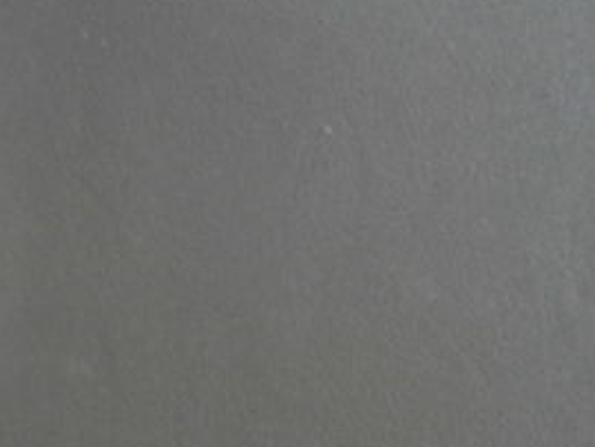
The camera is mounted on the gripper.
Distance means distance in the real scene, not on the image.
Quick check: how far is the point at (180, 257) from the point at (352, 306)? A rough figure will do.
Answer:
Best guess: 3 centimeters.
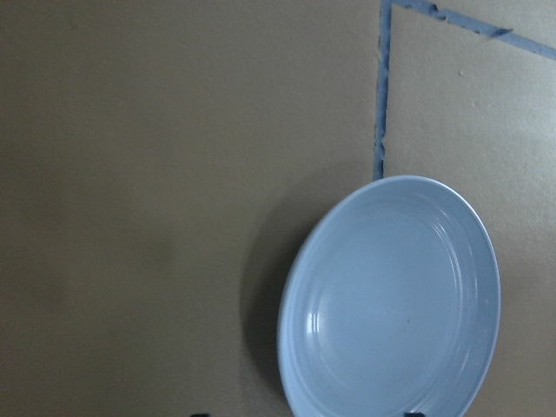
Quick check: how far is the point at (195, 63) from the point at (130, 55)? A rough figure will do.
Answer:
Best guess: 3 centimeters.
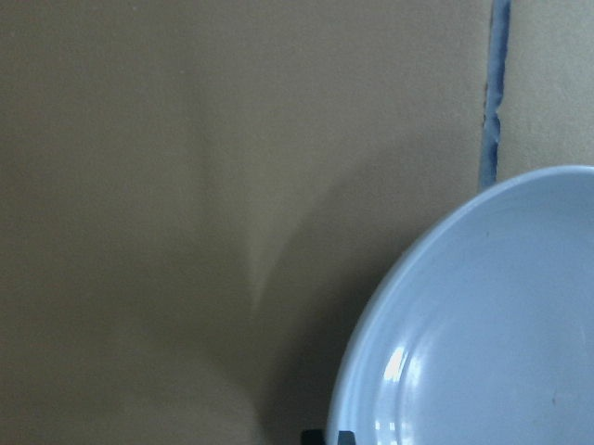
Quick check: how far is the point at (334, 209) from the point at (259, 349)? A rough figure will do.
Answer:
Best guess: 6 centimeters.
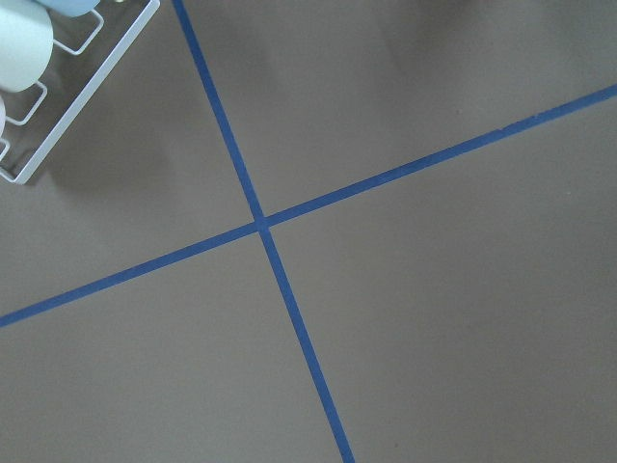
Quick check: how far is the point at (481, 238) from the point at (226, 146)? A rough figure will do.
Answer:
Best guess: 24 centimeters.
